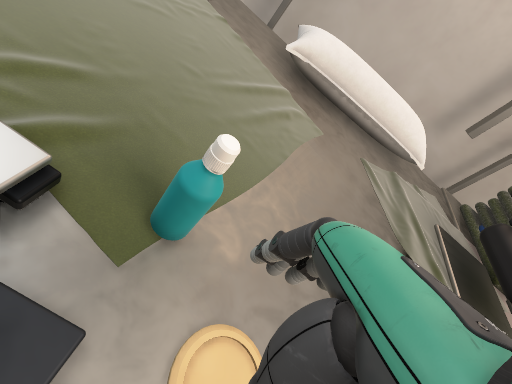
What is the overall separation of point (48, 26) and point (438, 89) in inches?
80.78

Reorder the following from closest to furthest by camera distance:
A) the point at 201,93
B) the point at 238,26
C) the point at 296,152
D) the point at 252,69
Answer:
the point at 201,93 → the point at 296,152 → the point at 252,69 → the point at 238,26

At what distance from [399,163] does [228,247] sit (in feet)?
3.712

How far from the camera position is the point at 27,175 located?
30.6 centimetres

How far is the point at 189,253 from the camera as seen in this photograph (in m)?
0.422

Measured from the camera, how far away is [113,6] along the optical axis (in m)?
0.650

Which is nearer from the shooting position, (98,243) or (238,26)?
(98,243)

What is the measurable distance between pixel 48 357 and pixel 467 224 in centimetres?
158.9

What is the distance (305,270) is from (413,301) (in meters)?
0.133

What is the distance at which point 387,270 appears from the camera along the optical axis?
0.301ft

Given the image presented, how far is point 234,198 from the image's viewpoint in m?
0.540

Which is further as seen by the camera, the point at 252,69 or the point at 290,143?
the point at 252,69

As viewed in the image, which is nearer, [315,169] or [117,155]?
[117,155]

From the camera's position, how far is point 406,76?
180.6 cm

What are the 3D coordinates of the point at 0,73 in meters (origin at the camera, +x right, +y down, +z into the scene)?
(-0.364, -0.169, 0.398)

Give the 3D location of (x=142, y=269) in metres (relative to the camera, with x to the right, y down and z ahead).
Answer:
(-0.150, 0.102, 0.369)

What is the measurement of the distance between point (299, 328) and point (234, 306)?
351 millimetres

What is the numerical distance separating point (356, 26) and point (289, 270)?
1942 mm

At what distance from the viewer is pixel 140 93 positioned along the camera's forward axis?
1.789 feet

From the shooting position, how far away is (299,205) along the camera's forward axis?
65.6 cm

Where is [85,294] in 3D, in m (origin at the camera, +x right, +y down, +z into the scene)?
(-0.194, 0.116, 0.317)

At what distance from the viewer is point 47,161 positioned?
32.4 centimetres

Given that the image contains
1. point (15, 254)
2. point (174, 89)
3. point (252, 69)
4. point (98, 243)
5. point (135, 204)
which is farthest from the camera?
point (252, 69)
